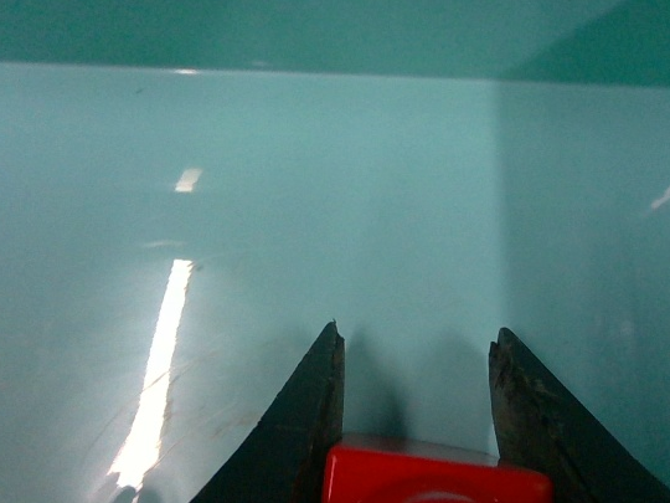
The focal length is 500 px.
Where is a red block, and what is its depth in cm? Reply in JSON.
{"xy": [436, 484], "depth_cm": 7.1}
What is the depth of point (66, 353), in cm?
11.3
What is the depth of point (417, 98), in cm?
13.3
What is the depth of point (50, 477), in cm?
10.4
